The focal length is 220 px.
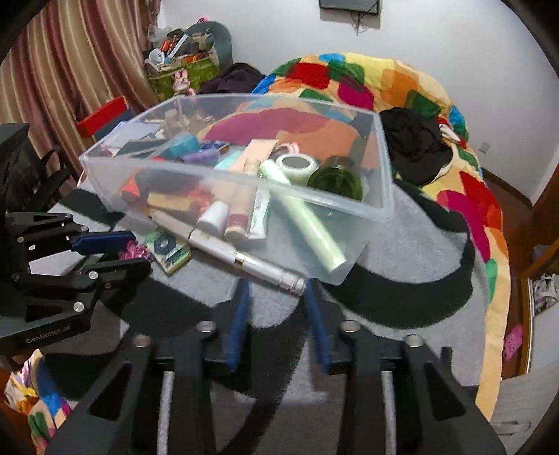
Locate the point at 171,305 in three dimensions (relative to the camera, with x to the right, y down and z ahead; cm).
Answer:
(-7.0, 5.0, 12.9)

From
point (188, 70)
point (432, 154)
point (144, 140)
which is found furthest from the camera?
point (188, 70)

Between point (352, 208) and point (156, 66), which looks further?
point (156, 66)

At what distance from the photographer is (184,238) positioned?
141 millimetres

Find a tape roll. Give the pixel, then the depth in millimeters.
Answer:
(295,164), 192 millimeters

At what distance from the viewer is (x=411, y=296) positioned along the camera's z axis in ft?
0.43

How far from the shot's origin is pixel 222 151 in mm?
253

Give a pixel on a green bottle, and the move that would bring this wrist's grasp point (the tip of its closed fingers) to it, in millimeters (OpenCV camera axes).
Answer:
(335,176), offset (40, -74, 10)

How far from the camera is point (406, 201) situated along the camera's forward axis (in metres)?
0.18

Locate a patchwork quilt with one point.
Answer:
(366,87)

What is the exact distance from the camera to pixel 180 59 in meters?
1.15

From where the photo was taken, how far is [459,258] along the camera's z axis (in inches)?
5.59

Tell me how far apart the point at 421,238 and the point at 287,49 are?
176.2cm

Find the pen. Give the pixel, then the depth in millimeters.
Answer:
[224,246], 136 millimeters

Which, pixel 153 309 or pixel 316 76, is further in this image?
pixel 316 76

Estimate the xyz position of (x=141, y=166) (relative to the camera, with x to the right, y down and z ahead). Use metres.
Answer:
(-0.084, -0.042, 0.114)

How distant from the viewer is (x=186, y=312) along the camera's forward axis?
0.13 metres

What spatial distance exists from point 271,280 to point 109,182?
0.17 metres

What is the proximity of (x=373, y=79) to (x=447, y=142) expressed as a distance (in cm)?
34.3

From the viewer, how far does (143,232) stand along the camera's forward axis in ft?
0.57

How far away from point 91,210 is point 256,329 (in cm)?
24.5
